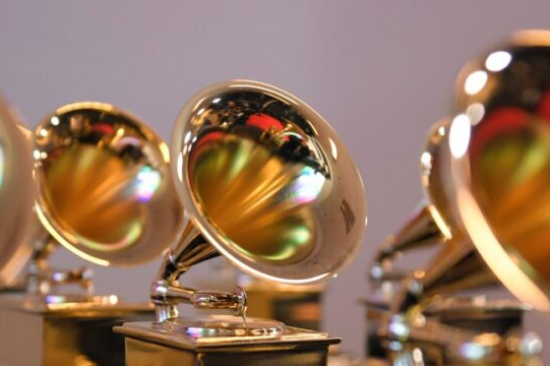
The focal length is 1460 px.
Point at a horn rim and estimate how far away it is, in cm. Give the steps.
Pixel: (205, 223)
Edge pixels: (193, 97), (333, 276)
Size in the image = √((333 − 193)² + (276 − 97)²) = 227 px
Real size ≈ 12.7 cm
Distance from the camera = focal length × real size ÷ size in the image = 1460 × 12.7 ÷ 227 = 81.7 cm
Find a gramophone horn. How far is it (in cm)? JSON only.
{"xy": [534, 181], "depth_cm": 80.7}
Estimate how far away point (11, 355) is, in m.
0.985
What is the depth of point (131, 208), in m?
0.989
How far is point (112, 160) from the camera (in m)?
0.995
